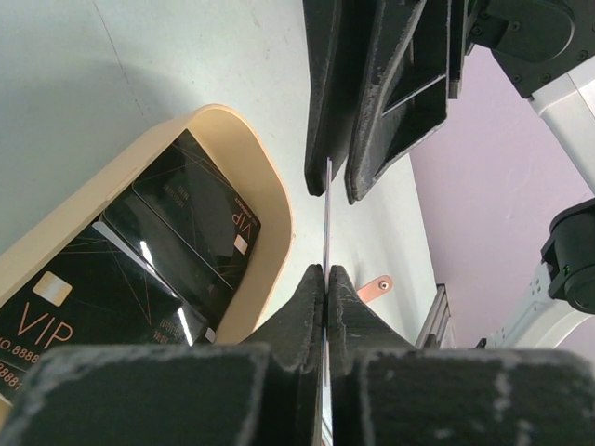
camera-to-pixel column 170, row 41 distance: 254 millimeters.
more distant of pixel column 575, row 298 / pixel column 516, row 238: Pixel column 516, row 238.
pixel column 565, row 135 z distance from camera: 272 millimeters.
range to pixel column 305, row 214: 372 millimeters.
